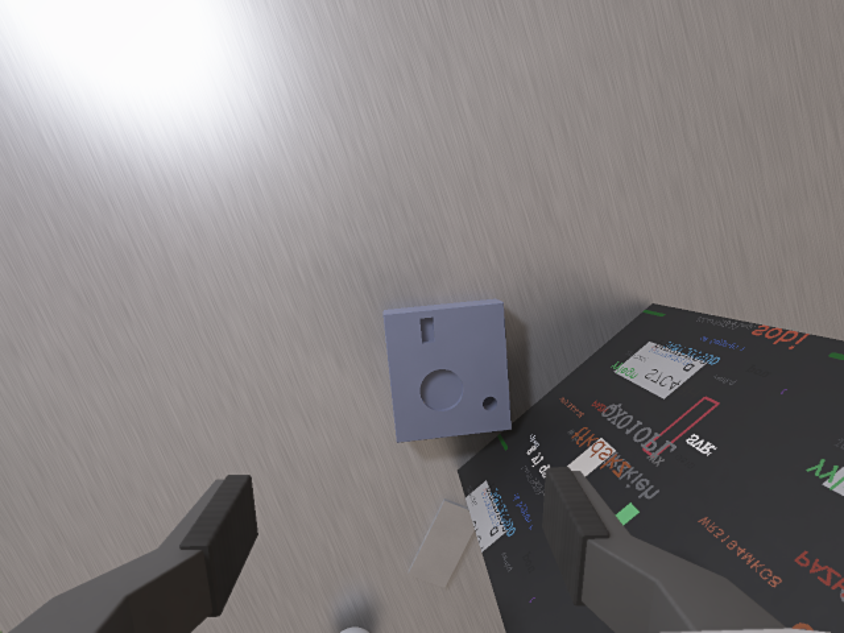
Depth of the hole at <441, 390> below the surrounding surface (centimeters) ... 0.4
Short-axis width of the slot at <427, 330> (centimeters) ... 0.9
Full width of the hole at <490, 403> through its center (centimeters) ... 1.0
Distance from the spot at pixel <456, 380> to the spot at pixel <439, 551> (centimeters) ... 13.8
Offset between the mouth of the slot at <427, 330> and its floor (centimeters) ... 0.5
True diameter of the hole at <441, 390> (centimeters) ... 2.9
